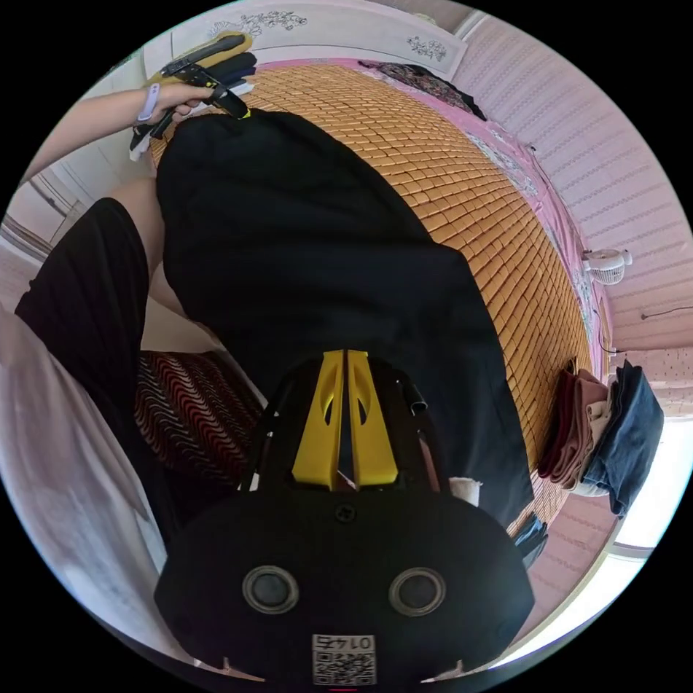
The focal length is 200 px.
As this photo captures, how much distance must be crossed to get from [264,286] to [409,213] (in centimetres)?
20.8

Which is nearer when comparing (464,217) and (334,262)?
(334,262)

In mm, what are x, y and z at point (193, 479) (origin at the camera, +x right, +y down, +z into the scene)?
(-211, 180, 197)

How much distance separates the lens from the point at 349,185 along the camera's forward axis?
21.4 cm

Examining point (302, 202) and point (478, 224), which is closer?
point (302, 202)

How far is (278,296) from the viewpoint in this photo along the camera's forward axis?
0.618 ft

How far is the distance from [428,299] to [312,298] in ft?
0.43

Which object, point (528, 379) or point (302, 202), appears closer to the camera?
point (302, 202)

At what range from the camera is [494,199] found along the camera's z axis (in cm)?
32.9

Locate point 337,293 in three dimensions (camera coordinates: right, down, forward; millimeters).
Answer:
(-9, -52, 197)

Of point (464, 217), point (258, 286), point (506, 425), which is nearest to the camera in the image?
point (258, 286)

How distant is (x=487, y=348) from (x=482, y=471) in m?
0.17

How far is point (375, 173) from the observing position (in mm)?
226

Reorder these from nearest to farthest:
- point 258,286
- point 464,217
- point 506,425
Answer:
point 258,286, point 506,425, point 464,217

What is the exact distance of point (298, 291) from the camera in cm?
19.0

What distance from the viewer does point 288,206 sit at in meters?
0.19

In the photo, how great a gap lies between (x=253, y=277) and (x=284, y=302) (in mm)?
42

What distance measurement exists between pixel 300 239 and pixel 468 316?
22.0 cm

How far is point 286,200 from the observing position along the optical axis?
191 millimetres

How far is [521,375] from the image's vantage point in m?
0.27

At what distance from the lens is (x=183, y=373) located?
1.087 feet

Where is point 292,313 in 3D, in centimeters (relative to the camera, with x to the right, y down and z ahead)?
(-5.1, -3.1, 18.9)

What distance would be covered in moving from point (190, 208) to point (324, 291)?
218 millimetres
